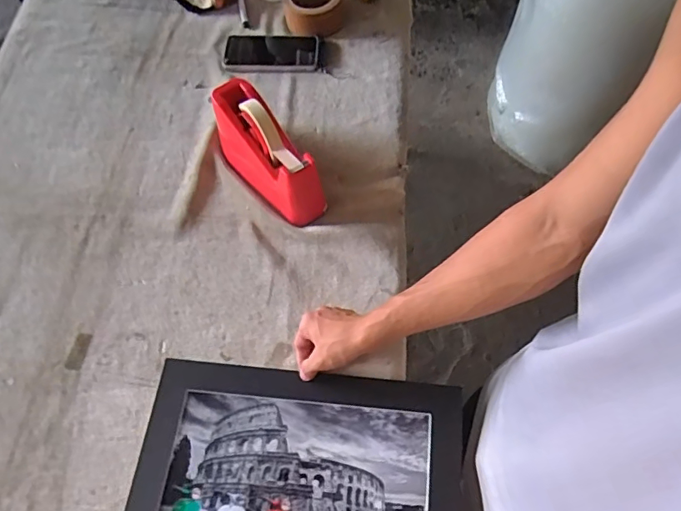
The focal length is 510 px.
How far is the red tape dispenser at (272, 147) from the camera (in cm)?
71.7
